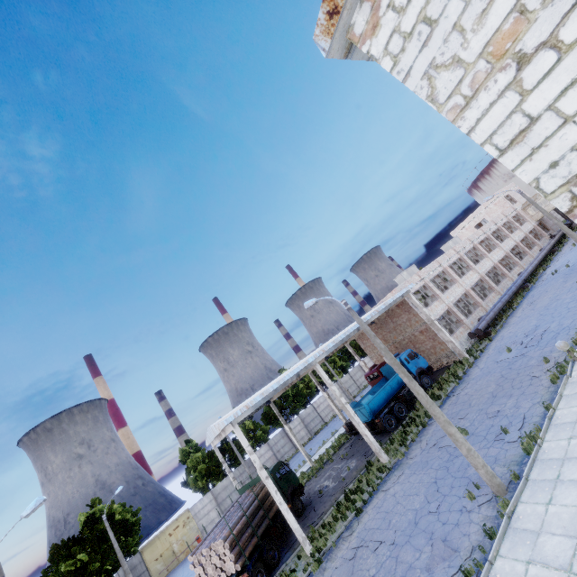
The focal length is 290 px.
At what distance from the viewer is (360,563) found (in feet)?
40.1

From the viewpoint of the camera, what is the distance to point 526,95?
10.8 feet

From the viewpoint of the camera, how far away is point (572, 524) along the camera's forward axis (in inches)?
310

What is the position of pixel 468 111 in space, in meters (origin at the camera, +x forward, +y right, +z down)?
(3.74, 2.33, -2.30)

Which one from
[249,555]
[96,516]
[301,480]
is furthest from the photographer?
[96,516]

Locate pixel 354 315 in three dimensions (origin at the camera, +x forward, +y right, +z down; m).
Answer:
(12.58, 2.89, 1.16)

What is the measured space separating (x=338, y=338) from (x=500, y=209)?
47263mm

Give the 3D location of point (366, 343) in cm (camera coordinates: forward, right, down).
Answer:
(3656, 988, 703)

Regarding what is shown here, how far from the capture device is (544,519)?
8516 millimetres

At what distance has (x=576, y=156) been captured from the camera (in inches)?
125

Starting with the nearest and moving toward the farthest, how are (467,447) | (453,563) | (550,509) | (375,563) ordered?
(550,509), (453,563), (467,447), (375,563)

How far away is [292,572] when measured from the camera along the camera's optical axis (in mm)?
14141

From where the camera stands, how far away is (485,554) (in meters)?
8.82

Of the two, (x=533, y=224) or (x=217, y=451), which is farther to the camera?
(x=533, y=224)

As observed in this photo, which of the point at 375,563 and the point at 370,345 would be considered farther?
the point at 370,345

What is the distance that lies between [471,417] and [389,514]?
7129 mm

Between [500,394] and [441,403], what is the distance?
5225mm

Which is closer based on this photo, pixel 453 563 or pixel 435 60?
pixel 435 60

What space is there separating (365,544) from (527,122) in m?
16.7

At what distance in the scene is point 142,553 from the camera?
31.9 meters

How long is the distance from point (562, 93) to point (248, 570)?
71.8ft

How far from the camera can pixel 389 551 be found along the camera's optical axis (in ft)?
38.4

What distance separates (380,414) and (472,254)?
4665 centimetres
